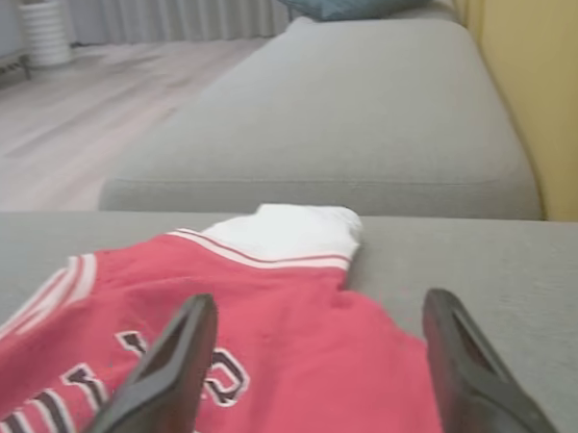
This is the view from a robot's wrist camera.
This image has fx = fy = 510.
* **camera depth of pixel [58, 59]:** 3405 millimetres.
* **real distance pixel [175, 90] to pixel [465, 60]:** 1795 millimetres.
* **farther from lens, pixel [486, 8] or pixel [175, 90]:** Pixel [175, 90].
* **pixel [465, 60] distance from viewpoint:** 1025 millimetres.
* **pixel [58, 59] ↔ pixel [486, 8] distance:** 2894 millimetres.
* **pixel [214, 154]/pixel [571, 29] farther from lens:** Pixel [214, 154].
